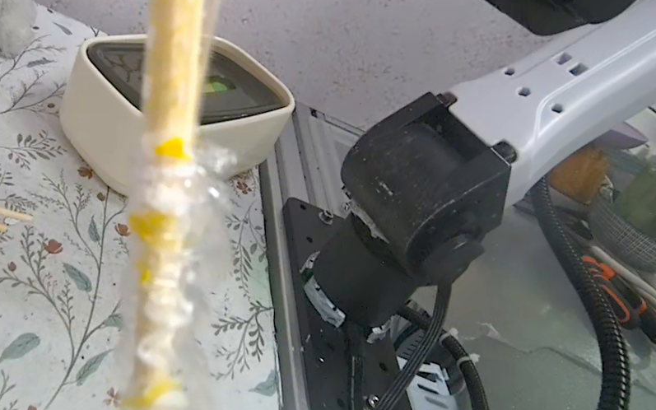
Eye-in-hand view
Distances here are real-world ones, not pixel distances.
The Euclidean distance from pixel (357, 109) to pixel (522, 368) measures 316 mm.
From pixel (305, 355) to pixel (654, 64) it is 250 mm.
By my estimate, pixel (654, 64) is 367 mm from the camera.
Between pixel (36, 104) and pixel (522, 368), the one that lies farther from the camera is pixel (522, 368).
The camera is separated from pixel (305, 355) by 379 mm.
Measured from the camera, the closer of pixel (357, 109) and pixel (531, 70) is pixel (531, 70).
